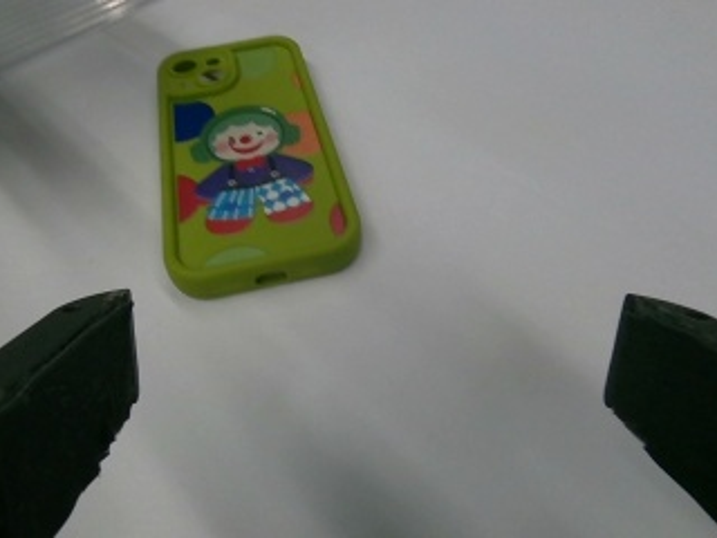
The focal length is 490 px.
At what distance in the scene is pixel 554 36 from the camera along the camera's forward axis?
277 millimetres

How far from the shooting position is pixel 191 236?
0.603ft

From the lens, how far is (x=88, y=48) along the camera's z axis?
28.0cm

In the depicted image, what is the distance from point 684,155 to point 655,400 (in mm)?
179

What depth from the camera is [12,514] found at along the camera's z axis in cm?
5.5

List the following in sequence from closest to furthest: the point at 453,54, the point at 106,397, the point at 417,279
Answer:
the point at 106,397 → the point at 417,279 → the point at 453,54

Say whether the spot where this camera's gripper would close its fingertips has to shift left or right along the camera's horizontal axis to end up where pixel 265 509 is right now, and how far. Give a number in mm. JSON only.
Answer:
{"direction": "left", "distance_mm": 28}

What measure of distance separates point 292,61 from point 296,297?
0.136 m

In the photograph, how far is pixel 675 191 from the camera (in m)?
0.209

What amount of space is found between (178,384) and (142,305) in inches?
1.45

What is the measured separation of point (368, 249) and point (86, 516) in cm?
12.9

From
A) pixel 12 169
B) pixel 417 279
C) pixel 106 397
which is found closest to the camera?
pixel 106 397

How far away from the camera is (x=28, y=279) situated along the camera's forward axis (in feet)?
0.610

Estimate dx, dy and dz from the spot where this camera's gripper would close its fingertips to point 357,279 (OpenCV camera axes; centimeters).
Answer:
(-0.1, -0.3, 7.3)

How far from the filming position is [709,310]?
17.7 centimetres

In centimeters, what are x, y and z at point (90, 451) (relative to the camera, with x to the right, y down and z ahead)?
(-4.0, 2.8, 7.0)

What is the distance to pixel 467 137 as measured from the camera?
0.230 m

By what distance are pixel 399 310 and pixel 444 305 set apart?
0.016m

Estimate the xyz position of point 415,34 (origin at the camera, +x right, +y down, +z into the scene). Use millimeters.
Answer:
(32, -134, 280)

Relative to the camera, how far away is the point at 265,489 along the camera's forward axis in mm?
143

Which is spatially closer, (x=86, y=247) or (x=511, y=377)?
(x=511, y=377)

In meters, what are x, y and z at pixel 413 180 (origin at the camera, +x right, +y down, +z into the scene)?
(0.023, -0.038, 0.214)

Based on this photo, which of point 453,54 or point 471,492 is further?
point 453,54

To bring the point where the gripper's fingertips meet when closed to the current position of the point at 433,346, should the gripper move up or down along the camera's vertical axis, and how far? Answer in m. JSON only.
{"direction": "down", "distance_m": 0.020}

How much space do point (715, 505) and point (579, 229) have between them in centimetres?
13.7

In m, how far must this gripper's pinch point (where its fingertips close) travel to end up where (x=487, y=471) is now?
0.073

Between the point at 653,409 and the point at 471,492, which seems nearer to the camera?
the point at 653,409
